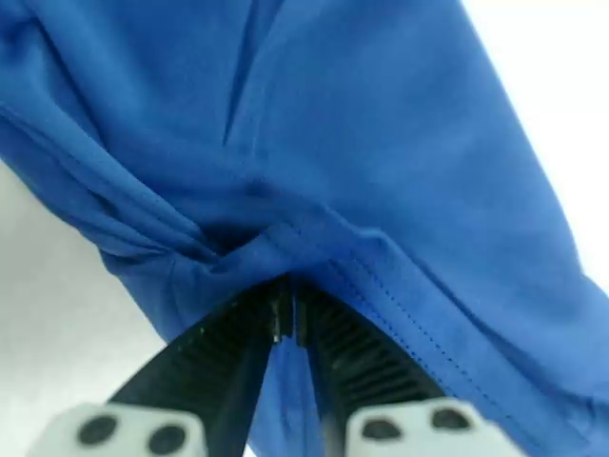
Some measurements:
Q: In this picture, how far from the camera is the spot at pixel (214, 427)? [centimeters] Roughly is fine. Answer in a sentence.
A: From the lens, the spot at pixel (214, 427) is about 8 cm away.
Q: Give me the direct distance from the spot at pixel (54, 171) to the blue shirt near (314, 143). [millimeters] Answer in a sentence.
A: From the spot at pixel (54, 171) to the blue shirt near (314, 143) it is 74 mm.
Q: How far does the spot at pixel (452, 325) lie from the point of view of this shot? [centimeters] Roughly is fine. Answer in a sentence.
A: The spot at pixel (452, 325) sits 14 cm from the camera.
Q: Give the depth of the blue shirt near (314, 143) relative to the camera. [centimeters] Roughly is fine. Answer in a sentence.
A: The distance from the camera to the blue shirt near (314, 143) is 13 cm.
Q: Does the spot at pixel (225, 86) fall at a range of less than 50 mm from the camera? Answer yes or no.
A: no
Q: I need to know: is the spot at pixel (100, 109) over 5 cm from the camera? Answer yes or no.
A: yes
